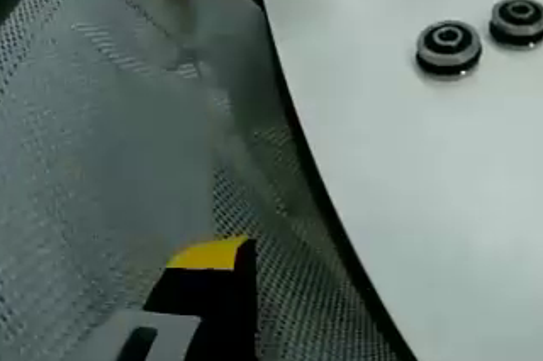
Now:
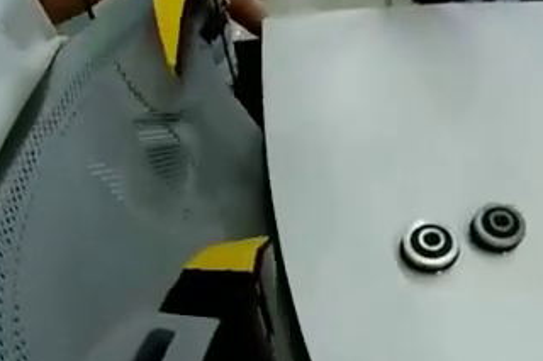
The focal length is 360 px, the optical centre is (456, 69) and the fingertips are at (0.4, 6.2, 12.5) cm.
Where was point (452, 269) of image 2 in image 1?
[473, 67]
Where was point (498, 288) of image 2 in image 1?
[523, 85]
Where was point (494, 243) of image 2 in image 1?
[516, 33]
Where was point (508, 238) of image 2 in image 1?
[530, 25]
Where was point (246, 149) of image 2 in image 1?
[248, 31]
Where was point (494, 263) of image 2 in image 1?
[519, 57]
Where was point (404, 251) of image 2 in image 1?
[420, 54]
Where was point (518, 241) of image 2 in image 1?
out of view
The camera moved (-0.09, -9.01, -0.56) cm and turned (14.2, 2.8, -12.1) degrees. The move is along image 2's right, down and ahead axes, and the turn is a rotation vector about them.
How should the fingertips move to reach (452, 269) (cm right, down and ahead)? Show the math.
In image 1: (473, 67)
Lens distortion: too large to triangulate
Depth ≈ 24.2 cm
Right of the camera ≈ -0.3 cm
Down from the camera ≈ 15.2 cm
From the fingertips = (right, down, depth) - fingertips = (-0.3, 15.2, 24.2) - (0.4, 6.2, 12.5) = (-0.7, 9.0, 11.7) cm
Between the fingers? no
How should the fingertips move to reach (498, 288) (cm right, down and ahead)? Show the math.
In image 1: (523, 85)
Lens distortion: too large to triangulate
Depth ≈ 23.0 cm
Right of the camera ≈ 3.1 cm
Down from the camera ≈ 16.3 cm
From the fingertips = (right, down, depth) - fingertips = (3.1, 16.3, 23.0) - (0.4, 6.2, 12.5) = (2.7, 10.1, 10.5) cm
Between the fingers? no
